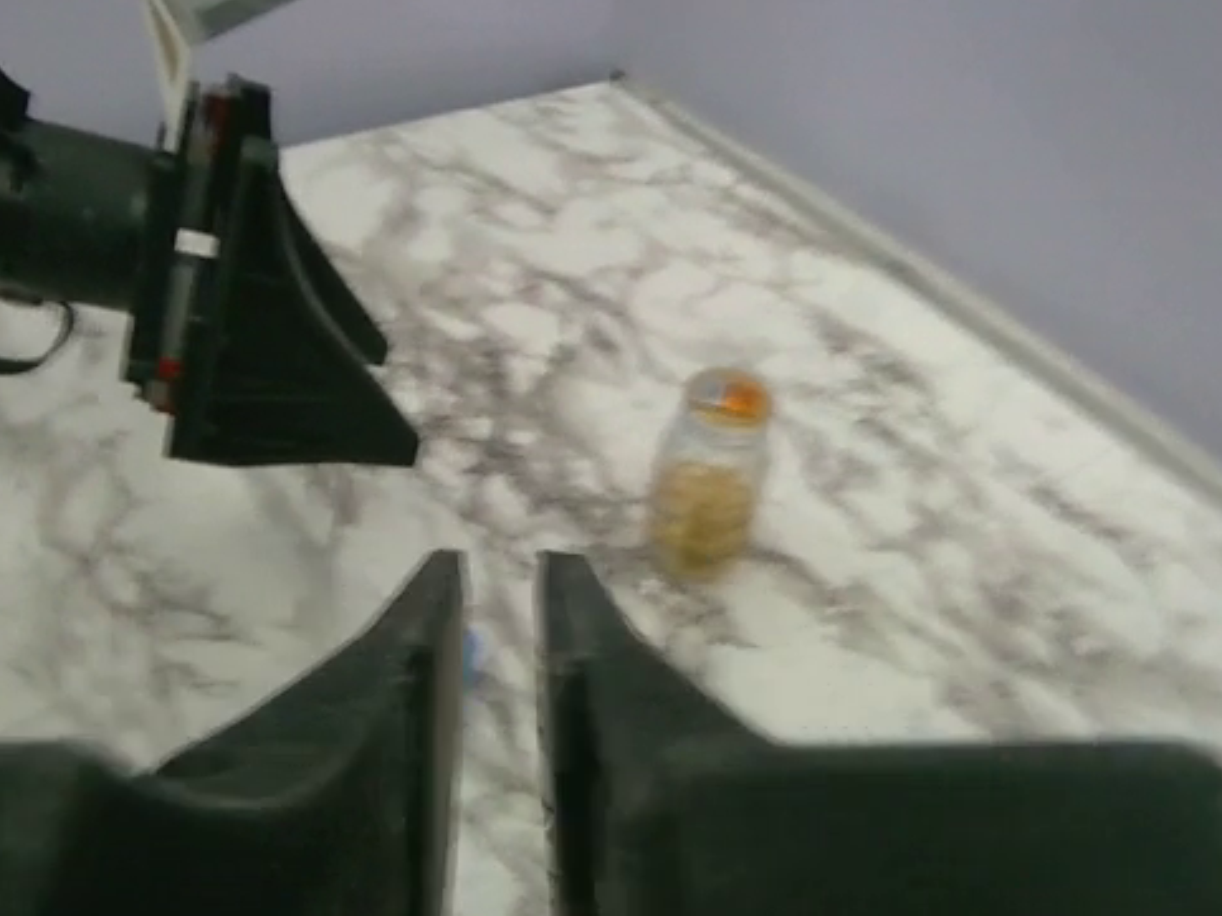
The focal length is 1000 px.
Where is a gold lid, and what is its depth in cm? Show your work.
Location: (722, 393)
Edge pixels: (686, 397), (770, 397)
Apparent size = 770 - 686 = 84 px
True size ≈ 3.5 cm
Distance from the camera = focal length · true size / apparent size = 1000 · 3.5 / 84 = 41.7 cm
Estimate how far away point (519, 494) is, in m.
0.499
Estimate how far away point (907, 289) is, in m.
0.656
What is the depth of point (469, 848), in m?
0.368
